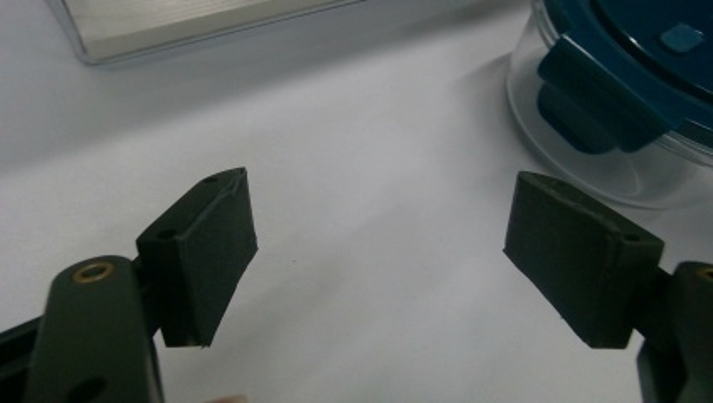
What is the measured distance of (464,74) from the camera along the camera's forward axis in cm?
22.3

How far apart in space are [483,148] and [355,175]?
7.4 cm

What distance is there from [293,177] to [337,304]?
61 millimetres

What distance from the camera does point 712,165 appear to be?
0.140 meters

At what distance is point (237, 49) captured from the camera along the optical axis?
19.9 centimetres

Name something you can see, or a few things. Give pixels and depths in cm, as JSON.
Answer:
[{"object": "dark blue lid", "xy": [639, 51], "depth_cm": 14.2}]

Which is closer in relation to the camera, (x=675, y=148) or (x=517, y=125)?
(x=675, y=148)

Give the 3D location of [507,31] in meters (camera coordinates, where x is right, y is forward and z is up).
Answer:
(0.105, 0.254, 0.120)

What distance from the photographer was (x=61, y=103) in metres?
0.163

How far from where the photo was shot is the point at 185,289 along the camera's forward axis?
0.072 meters

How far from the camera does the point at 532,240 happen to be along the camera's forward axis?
0.098m

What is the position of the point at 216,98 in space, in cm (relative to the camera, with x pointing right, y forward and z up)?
(-7.0, 18.1, 5.2)

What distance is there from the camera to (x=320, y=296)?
0.467 ft

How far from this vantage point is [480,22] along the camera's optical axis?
0.832 ft

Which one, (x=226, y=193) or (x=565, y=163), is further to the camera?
(x=565, y=163)

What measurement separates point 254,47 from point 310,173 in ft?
0.288

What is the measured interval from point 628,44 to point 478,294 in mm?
117
